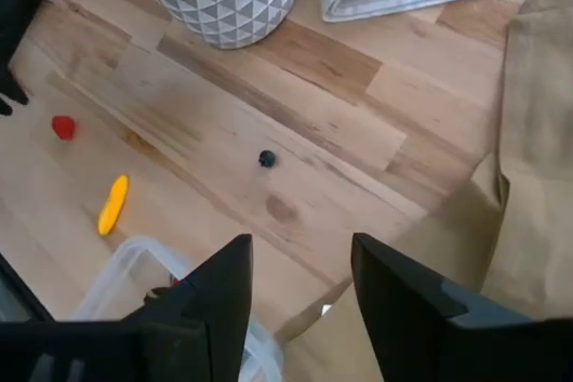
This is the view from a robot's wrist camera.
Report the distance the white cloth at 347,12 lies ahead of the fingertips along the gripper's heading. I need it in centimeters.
24 cm
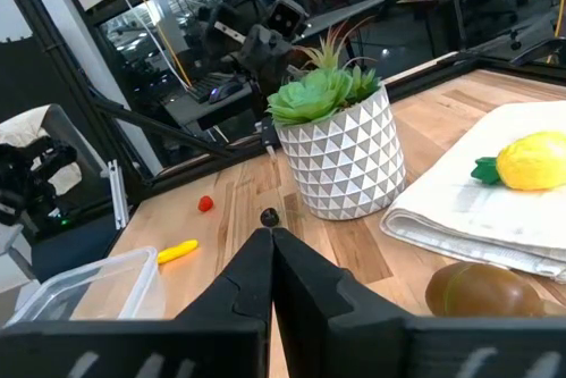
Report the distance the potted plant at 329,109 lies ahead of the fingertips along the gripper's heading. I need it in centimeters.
28 cm
